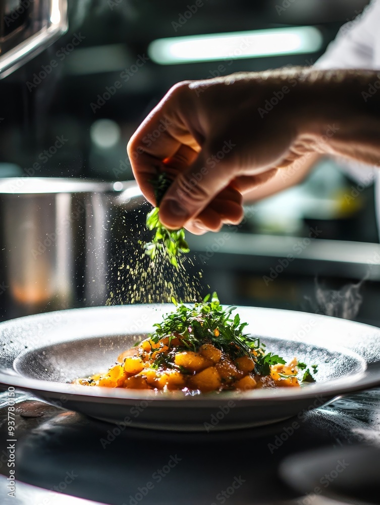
Relative to the camera, the plated food sits at a depth of 0.57 m.
Relative to the camera, the diced orange vegetable at <192, 361> sits at a depth of 0.57 m.
Relative to the camera, the spot at <183, 160> sits at a depth of 0.64 m.
Relative to the camera, the spot at <42, 335> sits at a depth of 0.64 m.
